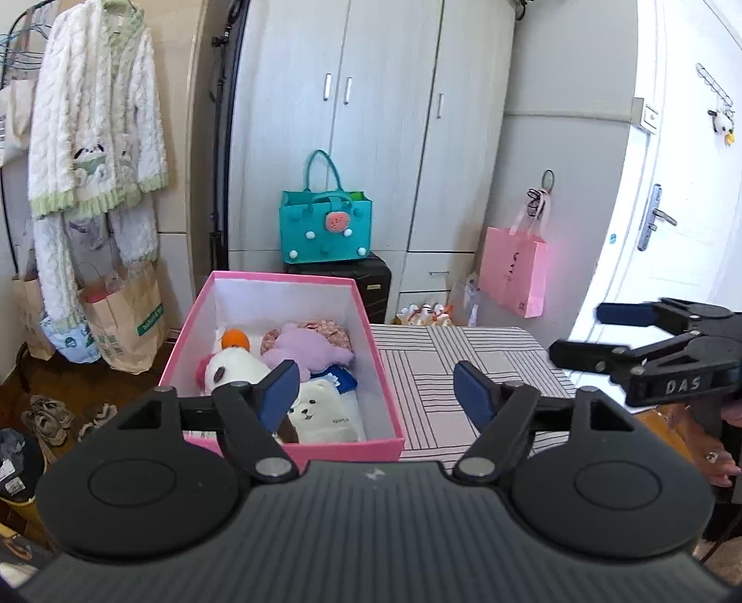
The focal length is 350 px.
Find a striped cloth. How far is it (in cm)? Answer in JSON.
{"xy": [421, 356], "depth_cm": 52.7}
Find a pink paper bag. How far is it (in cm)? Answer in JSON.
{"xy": [516, 254], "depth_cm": 113.1}
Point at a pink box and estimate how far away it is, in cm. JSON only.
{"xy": [256, 302], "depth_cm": 47.1}
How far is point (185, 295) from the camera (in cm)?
129.1
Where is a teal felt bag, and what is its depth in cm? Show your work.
Location: (323, 227)
Edge pixels: (280, 208), (372, 202)
Size in the image = sqrt((372 - 280)^2 + (208 - 202)^2) = 92 px
Actual size ≈ 28.4 cm
Distance = focal length * actual size / size in the image = 350 * 28.4 / 92 = 108.0 cm
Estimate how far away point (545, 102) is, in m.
1.024
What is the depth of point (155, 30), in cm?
78.9
